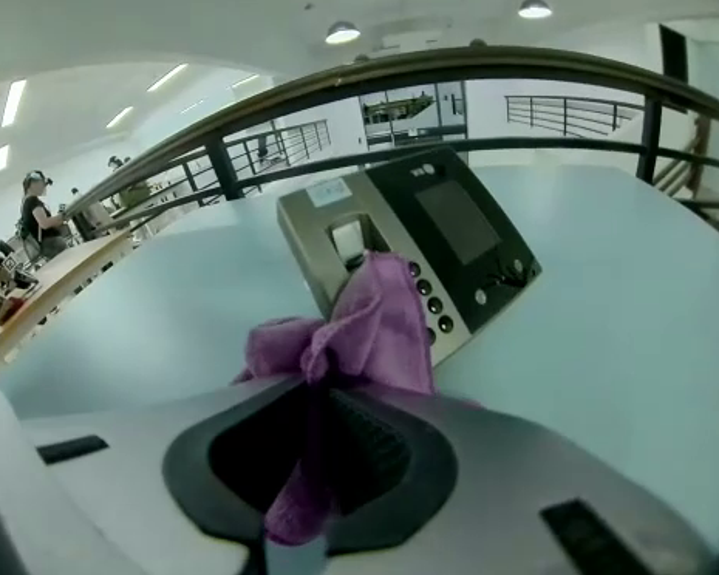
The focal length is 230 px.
Next, the distance between the spot at pixel (337, 353) and the cloth at (357, 326).
Answer: Approx. 0.015 m.
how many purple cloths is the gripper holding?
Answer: Just one
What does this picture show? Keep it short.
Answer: A wrist-camera view of a gripper pressing a purple cloth to a device with a small screen and round buttons, in a large indoor workspace.
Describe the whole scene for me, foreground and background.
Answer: A gripper is holding a bunched purple cloth against a grey and black keypad device on a pale blue surface. Behind it is a dark metal railing, with a bright white-walled room beyond. On the left, people are at work tables under ceiling lights.
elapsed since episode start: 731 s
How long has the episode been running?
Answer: It's been running for 731 s.
The cloth at (357, 326) vs the spot at pixel (314, 240): is the first one nearer the camera?
Answer: Yes.
